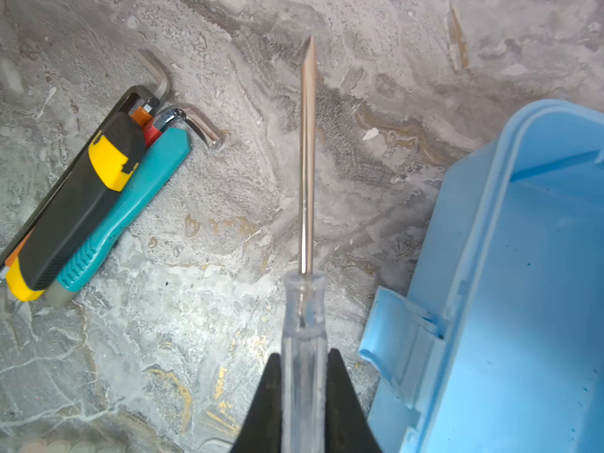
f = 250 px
> Distance of pixel column 174, row 40 from the lens? Report lengths in centimeters. Leave out the unit.
20.5
> Find the distance between pixel column 174, row 40 and pixel column 115, row 361. Report lengths in centimeters. Leave out the unit.
24.9
> Camera distance of the tabletop @ column 187, row 353? Report lengths in centimeters. Leave out the unit.
19.6
> I need to know: is pixel column 97, row 361 over 30 cm from the camera?
no
> camera to pixel column 115, row 361 distance pls
Report lengths in centimeters. Leave out the unit.
19.8
> Please verify whether the lens is less than 37 cm from pixel column 122, row 205.
yes
